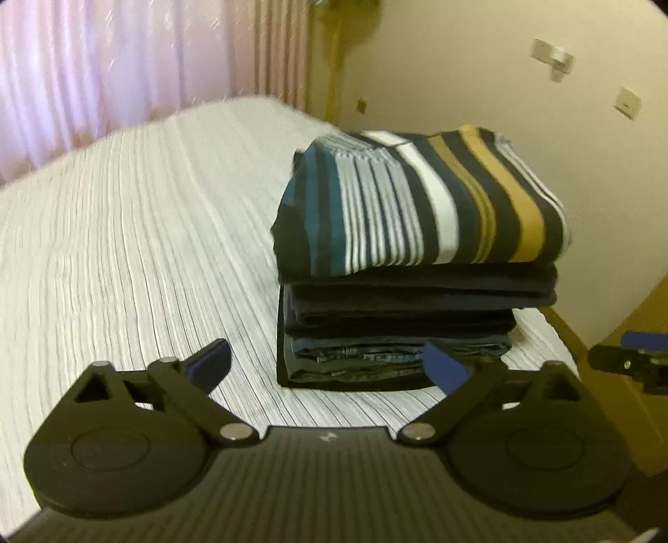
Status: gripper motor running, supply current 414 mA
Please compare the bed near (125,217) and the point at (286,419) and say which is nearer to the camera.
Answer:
That would be the point at (286,419).
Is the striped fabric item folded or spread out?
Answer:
Folded
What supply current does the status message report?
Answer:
The reported supply current is 414 mA.
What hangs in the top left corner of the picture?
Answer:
A pinkish curtain
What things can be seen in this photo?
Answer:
Bed, stack of folded fabric, curtain, wall, wall switches or sockets, gripper
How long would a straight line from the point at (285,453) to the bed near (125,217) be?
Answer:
73.1 cm or so.
